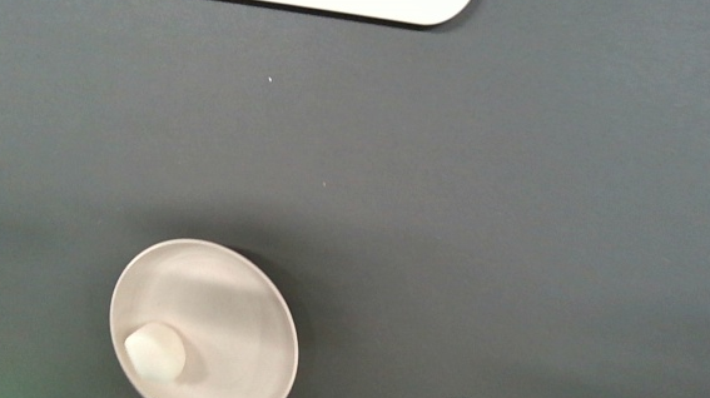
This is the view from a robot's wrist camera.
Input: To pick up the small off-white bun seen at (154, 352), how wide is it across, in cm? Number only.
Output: 5.7
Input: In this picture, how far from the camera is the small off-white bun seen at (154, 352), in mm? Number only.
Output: 494
